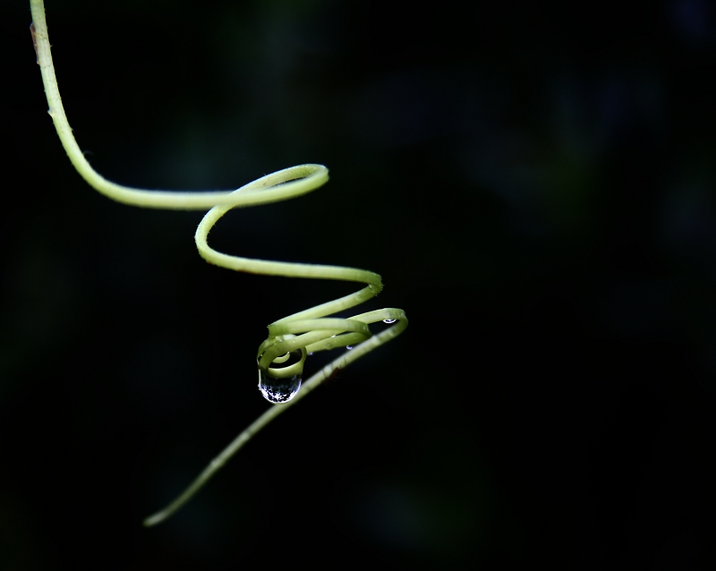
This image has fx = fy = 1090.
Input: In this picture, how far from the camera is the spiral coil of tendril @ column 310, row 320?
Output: Around 9.0 cm.
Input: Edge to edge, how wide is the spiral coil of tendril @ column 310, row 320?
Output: Around 1.7 cm.
